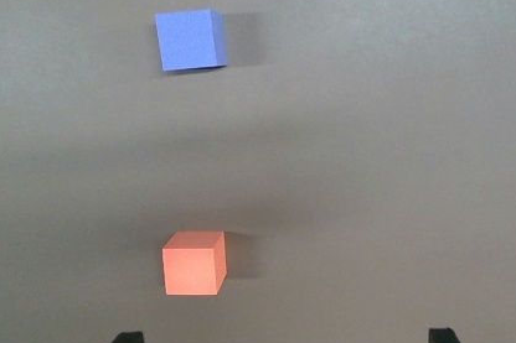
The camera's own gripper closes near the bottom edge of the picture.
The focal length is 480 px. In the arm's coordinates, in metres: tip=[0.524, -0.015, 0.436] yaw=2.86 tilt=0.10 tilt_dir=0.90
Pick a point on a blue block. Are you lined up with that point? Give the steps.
Blue block: pixel (190, 36)
Where the gripper would land: (320, 137)
Error right in the image: about -0.135 m
Error up in the image: about 0.120 m
Image right, in the arm's axes = (cos(yaw), sin(yaw)) = (cos(2.86), sin(2.86)) = (-0.961, 0.278)
Image up, in the arm's axes = (-sin(yaw), cos(yaw)) = (-0.278, -0.961)
Move = error right * image right + error up * image up = -0.135 * (-0.961, 0.278) + 0.120 * (-0.278, -0.961) = (0.096, -0.153) m
Goal = tip + move = (0.524, -0.015) + (0.096, -0.153) = (0.620, -0.168) m
Length of the move = sqrt(0.096^2 + (-0.153)^2) = 0.181 m
Lined up (within 0.02 m)? 0.181 >= 0.02, so no
